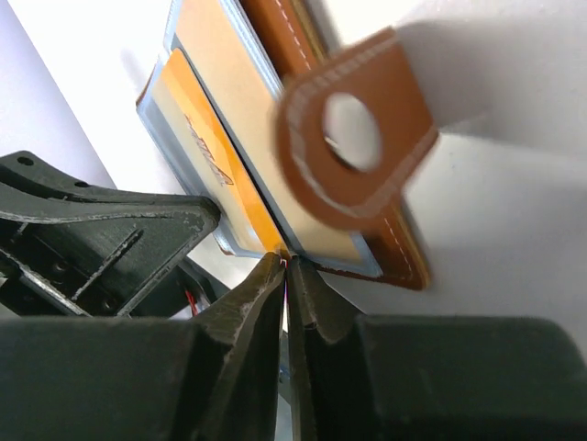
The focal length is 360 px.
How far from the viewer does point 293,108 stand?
61mm

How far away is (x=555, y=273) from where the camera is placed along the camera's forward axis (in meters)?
0.08

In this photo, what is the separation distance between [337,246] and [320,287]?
2.1cm

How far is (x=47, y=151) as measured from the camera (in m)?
0.59

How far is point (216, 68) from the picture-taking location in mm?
108

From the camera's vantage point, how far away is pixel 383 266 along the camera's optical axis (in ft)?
0.37

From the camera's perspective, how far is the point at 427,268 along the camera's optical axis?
10.3cm

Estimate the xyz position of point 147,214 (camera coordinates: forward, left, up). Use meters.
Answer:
(0.175, 0.071, 0.004)

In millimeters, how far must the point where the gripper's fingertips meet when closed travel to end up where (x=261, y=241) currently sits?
21

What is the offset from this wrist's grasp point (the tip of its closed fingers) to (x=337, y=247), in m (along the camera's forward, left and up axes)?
(-0.029, -0.018, 0.010)

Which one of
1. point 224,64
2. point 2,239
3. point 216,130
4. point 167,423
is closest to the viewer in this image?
point 167,423

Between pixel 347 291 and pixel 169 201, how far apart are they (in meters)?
0.10

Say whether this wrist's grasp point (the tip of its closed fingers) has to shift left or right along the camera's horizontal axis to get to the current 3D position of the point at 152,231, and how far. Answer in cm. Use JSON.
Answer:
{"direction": "left", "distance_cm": 6.7}

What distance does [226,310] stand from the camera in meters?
0.09

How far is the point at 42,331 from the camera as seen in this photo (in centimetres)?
3.2

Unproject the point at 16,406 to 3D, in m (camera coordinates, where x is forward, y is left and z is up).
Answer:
(0.028, 0.022, -0.014)

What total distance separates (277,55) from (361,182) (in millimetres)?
44

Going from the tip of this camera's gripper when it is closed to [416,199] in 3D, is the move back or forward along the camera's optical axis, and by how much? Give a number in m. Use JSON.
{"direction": "back", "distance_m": 0.056}

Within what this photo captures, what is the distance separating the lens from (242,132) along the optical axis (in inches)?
4.74

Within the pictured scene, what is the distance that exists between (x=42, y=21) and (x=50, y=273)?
0.32m

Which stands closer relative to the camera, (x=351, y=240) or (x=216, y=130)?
(x=351, y=240)

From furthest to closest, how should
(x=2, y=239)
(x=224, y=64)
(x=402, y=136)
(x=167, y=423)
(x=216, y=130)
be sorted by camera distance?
(x=2, y=239), (x=216, y=130), (x=224, y=64), (x=402, y=136), (x=167, y=423)

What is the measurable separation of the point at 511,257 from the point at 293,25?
7.5 centimetres

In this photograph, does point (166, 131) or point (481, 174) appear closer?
point (481, 174)

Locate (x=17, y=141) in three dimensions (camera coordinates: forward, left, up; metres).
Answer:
(0.563, 0.441, 0.131)

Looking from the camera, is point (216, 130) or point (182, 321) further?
point (216, 130)

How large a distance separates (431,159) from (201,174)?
121 millimetres
